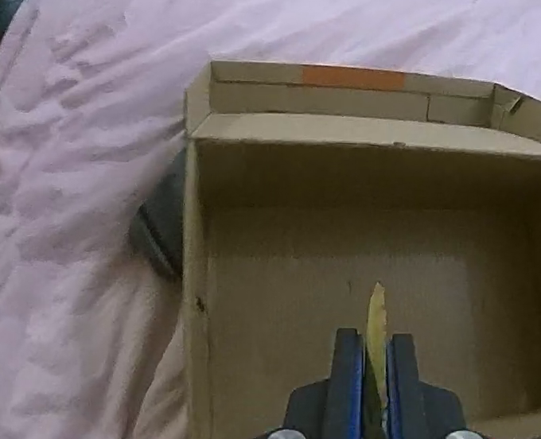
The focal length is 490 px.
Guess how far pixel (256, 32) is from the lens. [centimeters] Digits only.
56.5
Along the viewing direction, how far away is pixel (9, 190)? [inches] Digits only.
14.6
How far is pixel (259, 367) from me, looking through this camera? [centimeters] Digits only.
32.9
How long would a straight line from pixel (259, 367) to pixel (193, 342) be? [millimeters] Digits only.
89
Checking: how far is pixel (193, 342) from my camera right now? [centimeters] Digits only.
25.4
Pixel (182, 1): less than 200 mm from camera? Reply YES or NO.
NO.
